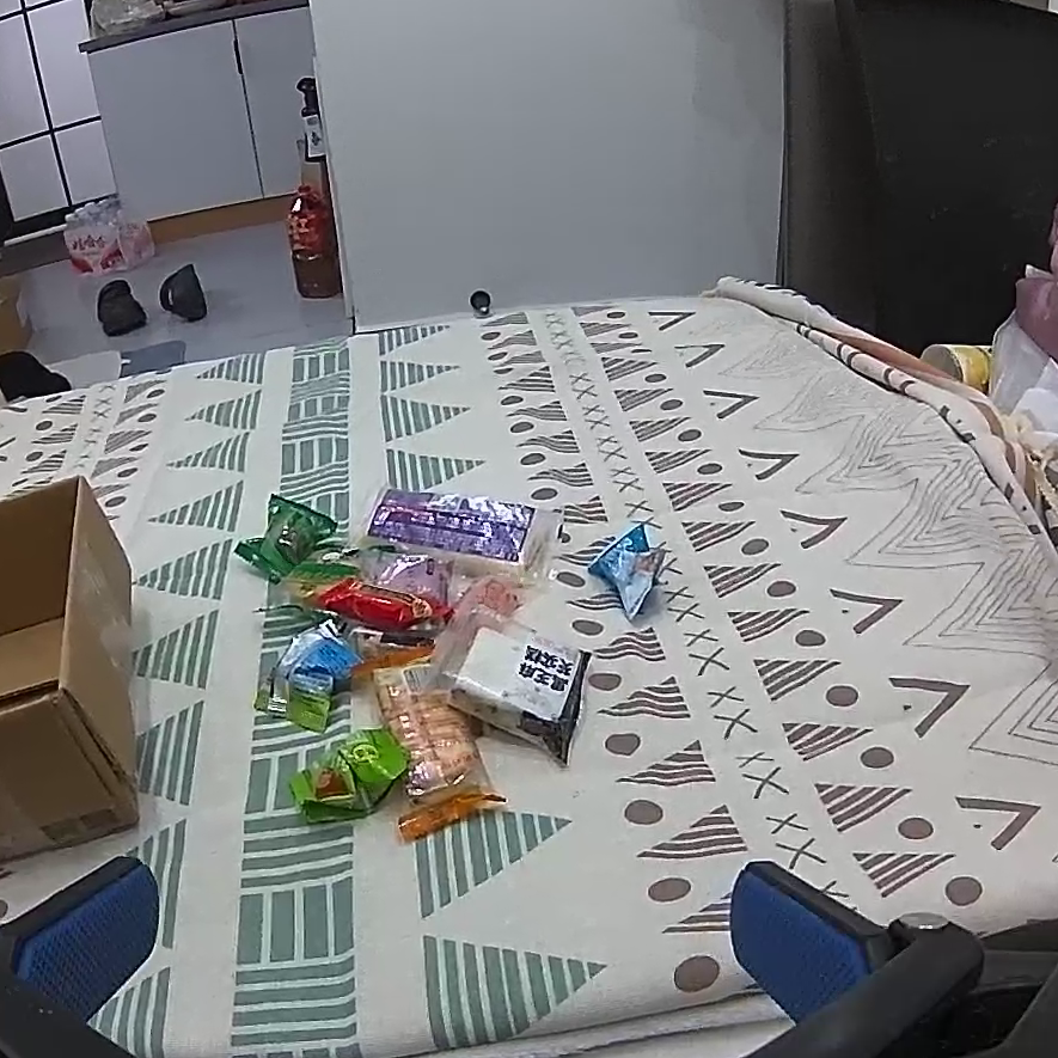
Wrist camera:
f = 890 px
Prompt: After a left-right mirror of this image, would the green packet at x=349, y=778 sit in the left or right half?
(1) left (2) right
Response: (2) right

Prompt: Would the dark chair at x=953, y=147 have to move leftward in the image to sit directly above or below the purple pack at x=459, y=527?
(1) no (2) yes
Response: (2) yes

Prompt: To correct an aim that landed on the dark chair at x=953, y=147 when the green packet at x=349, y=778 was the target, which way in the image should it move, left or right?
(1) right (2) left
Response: (2) left

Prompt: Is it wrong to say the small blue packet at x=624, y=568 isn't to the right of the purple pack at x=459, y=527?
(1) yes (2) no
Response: (1) yes

